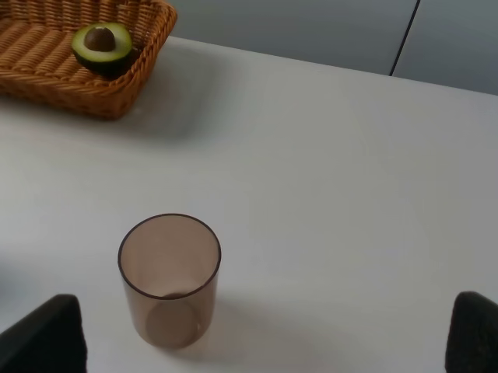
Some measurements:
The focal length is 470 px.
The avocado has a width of 6.6 centimetres.
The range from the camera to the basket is 48.8 centimetres.
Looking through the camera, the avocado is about 54.0 centimetres away.
